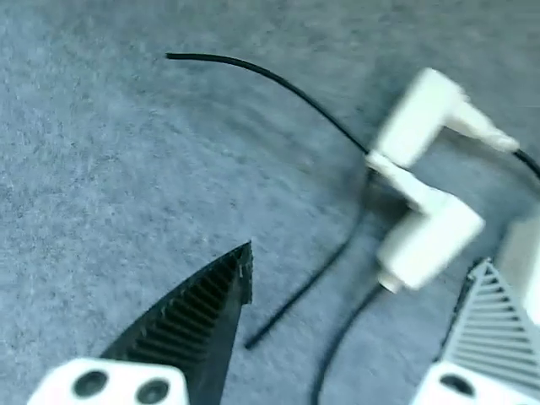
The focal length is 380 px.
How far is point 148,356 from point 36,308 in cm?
18.7

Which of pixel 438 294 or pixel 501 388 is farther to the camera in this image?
pixel 438 294

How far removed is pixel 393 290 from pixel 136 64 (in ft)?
0.641

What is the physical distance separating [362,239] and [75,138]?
180 mm

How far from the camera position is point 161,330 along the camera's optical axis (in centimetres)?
8.9

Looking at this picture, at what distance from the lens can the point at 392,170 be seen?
0.185 m

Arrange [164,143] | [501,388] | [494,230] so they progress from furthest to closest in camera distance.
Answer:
[164,143] > [494,230] > [501,388]

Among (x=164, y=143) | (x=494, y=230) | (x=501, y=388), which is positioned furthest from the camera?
(x=164, y=143)

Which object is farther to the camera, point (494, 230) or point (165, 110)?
point (165, 110)

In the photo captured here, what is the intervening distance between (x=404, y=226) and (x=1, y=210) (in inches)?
9.31

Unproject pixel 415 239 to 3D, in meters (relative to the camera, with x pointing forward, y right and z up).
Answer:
(0.180, 0.069, -0.017)

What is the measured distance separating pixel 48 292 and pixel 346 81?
0.214 meters

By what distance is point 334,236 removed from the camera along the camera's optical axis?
212 mm

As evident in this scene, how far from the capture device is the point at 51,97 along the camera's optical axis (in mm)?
236

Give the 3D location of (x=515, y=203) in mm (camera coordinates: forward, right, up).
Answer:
(204, 130, -1)

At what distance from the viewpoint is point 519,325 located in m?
0.088

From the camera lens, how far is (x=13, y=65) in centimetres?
23.9

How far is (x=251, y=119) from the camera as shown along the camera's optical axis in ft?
0.727

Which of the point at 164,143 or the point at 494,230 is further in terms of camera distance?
the point at 164,143

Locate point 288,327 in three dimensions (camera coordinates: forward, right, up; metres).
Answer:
(0.213, 0.011, -0.070)

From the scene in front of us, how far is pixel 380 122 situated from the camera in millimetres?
214

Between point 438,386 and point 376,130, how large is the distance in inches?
6.44

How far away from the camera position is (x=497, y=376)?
7.6 centimetres
